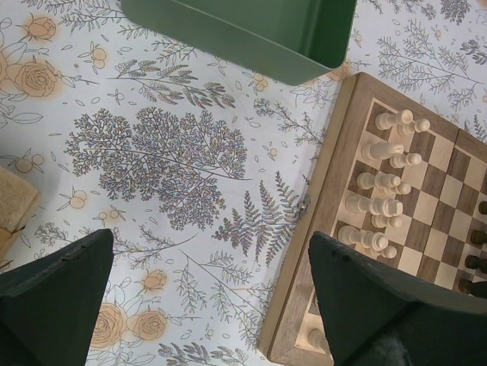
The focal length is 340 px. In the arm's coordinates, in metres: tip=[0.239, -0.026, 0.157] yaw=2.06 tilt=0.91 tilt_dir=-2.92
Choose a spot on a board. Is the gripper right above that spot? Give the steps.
Board: at (440, 216)
Going straight down, the gripper lands at: (154, 214)
Error right in the image ~ 0.305 m
Error up in the image ~ -0.002 m
Image right, in the arm's axes = (cos(yaw), sin(yaw)) = (cos(2.06), sin(2.06)) = (-0.470, 0.883)
Image up, in the arm's axes = (-sin(yaw), cos(yaw)) = (-0.883, -0.470)
Move = error right * image right + error up * image up = 0.305 * (-0.470, 0.883) + (-0.002) * (-0.883, -0.470) = (-0.142, 0.270) m
Goal = tip + move = (0.239, -0.026) + (-0.142, 0.270) = (0.097, 0.244) m
Length of the move = sqrt((-0.142)**2 + 0.270**2) = 0.305 m
Lined up (within 0.02 m)? 0.305 >= 0.02, so no
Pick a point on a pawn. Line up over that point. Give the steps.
Pawn: at (413, 159)
Going straight down, the gripper lands at: (154, 214)
Error right in the image ~ 0.234 m
Error up in the image ~ 0.054 m
Image right, in the arm's axes = (cos(yaw), sin(yaw)) = (cos(2.06), sin(2.06)) = (-0.470, 0.883)
Image up, in the arm's axes = (-sin(yaw), cos(yaw)) = (-0.883, -0.470)
Move = error right * image right + error up * image up = 0.234 * (-0.470, 0.883) + 0.054 * (-0.883, -0.470) = (-0.158, 0.181) m
Goal = tip + move = (0.239, -0.026) + (-0.158, 0.181) = (0.081, 0.155) m
Length of the move = sqrt((-0.158)**2 + 0.181**2) = 0.240 m
Lined up to begin with (within 0.02 m)? 0.240 >= 0.02, so no
